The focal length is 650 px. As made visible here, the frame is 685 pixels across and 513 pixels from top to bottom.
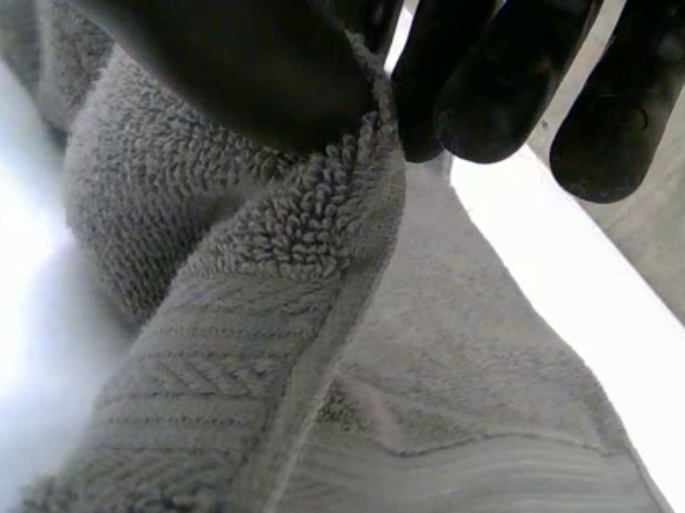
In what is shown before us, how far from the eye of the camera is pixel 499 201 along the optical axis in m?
0.578

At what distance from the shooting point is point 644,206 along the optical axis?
0.647m

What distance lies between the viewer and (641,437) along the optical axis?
1.426ft

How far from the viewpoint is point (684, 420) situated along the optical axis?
1.590 ft

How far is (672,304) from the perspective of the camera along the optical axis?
2.047 feet

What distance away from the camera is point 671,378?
521 mm

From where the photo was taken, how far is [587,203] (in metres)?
0.692

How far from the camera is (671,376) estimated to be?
52.4cm
